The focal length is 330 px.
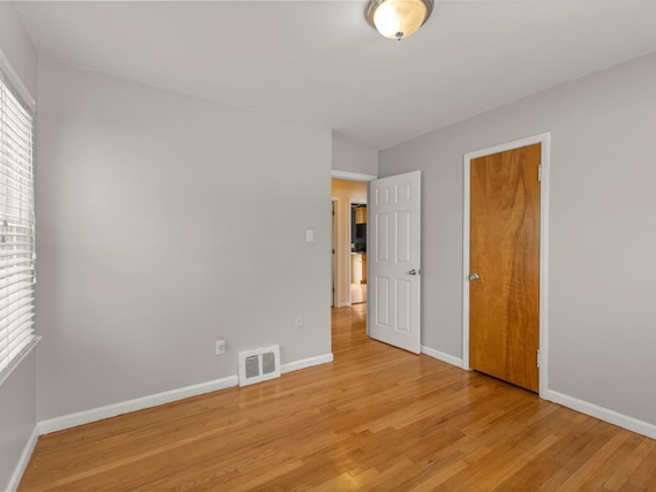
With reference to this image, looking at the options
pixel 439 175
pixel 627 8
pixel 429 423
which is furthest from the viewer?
pixel 439 175

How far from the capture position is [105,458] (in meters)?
1.94

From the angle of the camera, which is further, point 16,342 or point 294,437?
point 294,437

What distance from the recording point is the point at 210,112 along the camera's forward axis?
2.78 m

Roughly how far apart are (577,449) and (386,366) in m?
1.63

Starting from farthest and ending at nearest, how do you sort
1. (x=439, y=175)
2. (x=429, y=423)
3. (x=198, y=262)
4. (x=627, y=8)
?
1. (x=439, y=175)
2. (x=198, y=262)
3. (x=429, y=423)
4. (x=627, y=8)

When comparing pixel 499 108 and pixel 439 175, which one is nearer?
pixel 499 108

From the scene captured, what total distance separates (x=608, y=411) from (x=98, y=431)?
3488mm

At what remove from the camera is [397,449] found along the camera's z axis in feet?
6.48

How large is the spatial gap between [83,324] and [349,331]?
10.2 ft

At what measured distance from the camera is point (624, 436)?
207 cm

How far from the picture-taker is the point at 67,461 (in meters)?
1.91

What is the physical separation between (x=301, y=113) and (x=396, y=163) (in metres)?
1.48

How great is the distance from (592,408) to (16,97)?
4072mm

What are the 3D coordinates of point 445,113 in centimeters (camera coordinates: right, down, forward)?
(111, -125, 304)

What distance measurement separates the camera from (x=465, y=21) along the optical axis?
175cm

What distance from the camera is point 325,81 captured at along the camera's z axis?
242 cm

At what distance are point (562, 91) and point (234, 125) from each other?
8.74 feet

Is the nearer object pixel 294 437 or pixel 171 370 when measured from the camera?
pixel 294 437

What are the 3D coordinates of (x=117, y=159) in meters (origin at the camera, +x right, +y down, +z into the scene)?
(-1.53, -0.63, 2.39)

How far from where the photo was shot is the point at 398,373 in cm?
312

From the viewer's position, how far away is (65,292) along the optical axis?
223 centimetres

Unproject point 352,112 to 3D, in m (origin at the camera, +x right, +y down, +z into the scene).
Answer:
(0.23, -1.23, 3.00)
